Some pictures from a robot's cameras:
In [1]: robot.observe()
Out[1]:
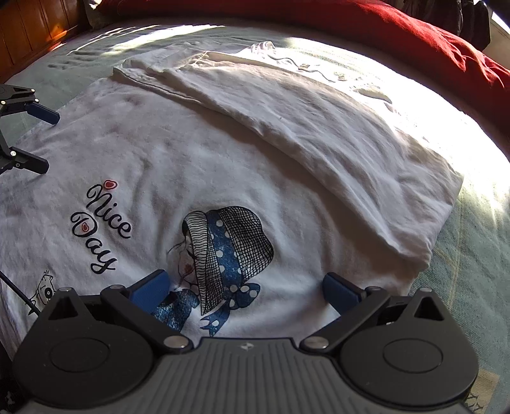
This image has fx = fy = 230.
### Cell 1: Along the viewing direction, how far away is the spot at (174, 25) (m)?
0.494 m.

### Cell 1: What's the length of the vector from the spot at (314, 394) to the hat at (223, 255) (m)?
0.111 m.

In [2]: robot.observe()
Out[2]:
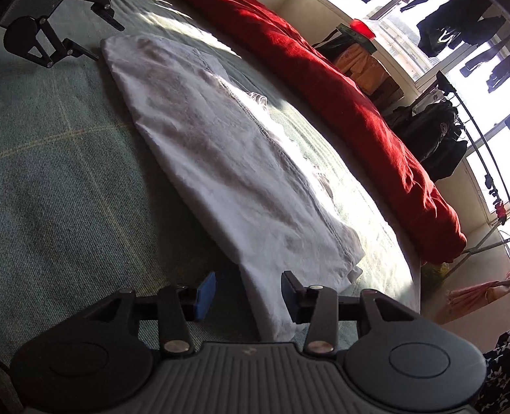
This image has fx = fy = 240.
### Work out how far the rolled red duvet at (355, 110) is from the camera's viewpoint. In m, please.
0.614 m.

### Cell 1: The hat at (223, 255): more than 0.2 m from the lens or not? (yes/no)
No.

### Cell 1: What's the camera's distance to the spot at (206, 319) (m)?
0.127 m.

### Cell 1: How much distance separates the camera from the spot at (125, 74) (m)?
0.268 m.

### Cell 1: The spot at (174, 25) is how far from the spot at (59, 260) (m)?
0.694 m.

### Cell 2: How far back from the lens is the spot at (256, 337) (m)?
0.178 m.

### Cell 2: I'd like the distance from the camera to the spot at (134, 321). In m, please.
0.071 m.

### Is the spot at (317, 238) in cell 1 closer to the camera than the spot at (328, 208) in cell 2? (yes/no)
Yes.

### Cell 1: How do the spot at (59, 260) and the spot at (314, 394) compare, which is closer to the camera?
The spot at (314, 394).

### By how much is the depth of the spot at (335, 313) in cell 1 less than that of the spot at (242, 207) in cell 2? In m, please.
0.092 m.

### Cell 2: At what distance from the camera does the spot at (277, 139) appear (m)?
0.375 m.

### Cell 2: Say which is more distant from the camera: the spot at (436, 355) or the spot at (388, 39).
The spot at (388, 39).

